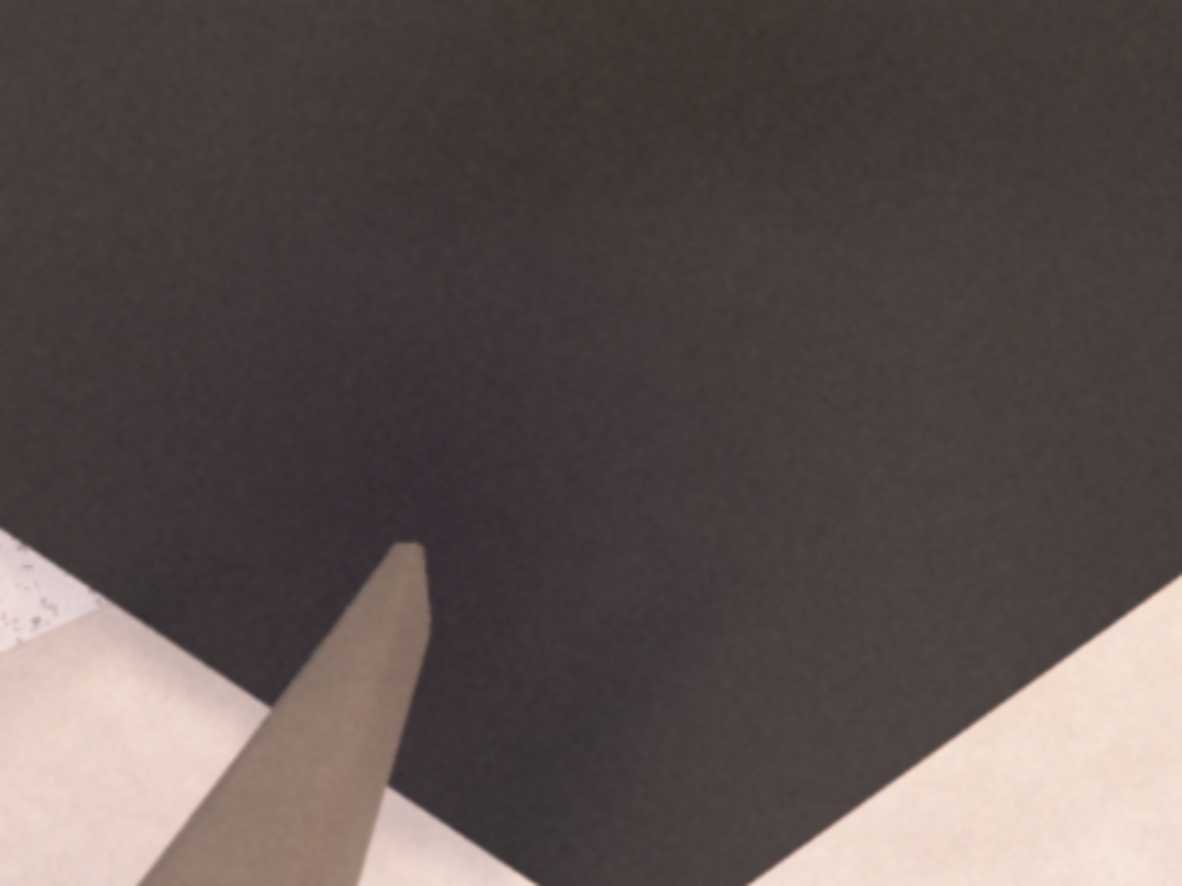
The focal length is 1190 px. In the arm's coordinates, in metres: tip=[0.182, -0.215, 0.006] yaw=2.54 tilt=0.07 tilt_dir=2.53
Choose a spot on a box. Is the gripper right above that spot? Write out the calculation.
Box: pixel (686, 218)
Where the gripper would land: (726, 310)
Error right in the image ≈ -0.008 m
Error up in the image ≈ 0.017 m
Image right, in the arm's axes = (cos(yaw), sin(yaw)) = (cos(2.54), sin(2.54)) = (-0.824, 0.566)
Image up, in the arm's axes = (-sin(yaw), cos(yaw)) = (-0.566, -0.824)
Move = error right × image right + error up × image up = -0.008 × (-0.824, 0.566) + 0.017 × (-0.566, -0.824) = (-0.003, -0.019) m
Target = tip + move = (0.182, -0.215) + (-0.003, -0.019) = (0.179, -0.234) m
Length of the move = √((-0.003)² + (-0.019)²) = 0.019 m
Lined up (within 0.02 m)? 0.019 < 0.02, so yes
